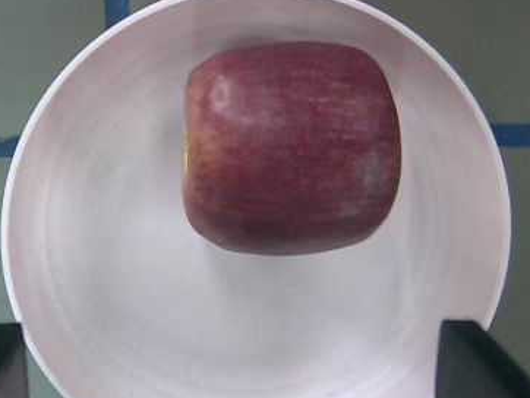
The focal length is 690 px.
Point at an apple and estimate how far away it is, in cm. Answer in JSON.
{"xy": [293, 152], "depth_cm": 19.9}
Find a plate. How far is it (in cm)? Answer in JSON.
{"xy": [221, 362], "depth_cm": 29.2}
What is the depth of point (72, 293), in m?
0.28
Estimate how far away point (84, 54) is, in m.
0.25
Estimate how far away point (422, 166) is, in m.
0.27
